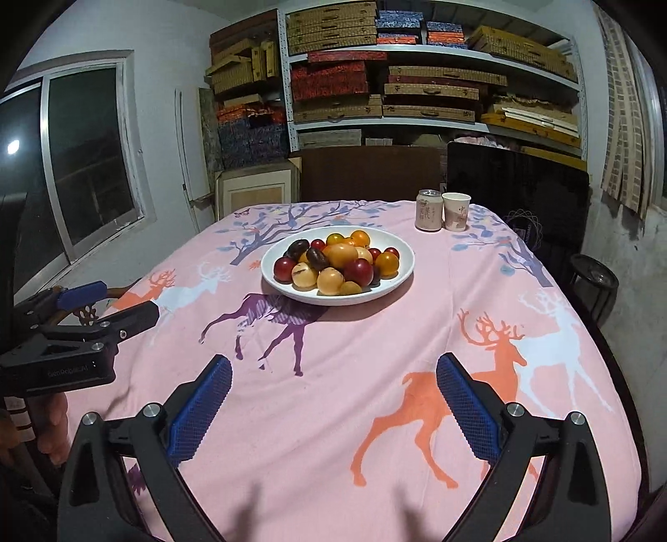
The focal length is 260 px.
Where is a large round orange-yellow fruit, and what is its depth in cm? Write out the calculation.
Pixel: (341, 253)
Edges: (329, 260), (355, 248)
Size in pixels = √((355 − 329)² + (260 − 248)²) = 29 px
True size ≈ 4.3 cm
Depth = focal length × true size / size in pixels = 260 × 4.3 / 29 = 38.6 cm
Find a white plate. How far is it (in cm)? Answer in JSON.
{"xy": [380, 239], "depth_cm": 49.2}
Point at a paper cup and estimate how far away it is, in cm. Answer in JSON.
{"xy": [457, 204], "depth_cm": 52.2}
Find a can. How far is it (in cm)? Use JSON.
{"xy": [429, 200], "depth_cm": 53.2}
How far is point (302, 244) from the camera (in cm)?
41.4
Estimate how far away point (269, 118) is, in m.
1.535
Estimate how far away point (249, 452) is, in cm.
18.7
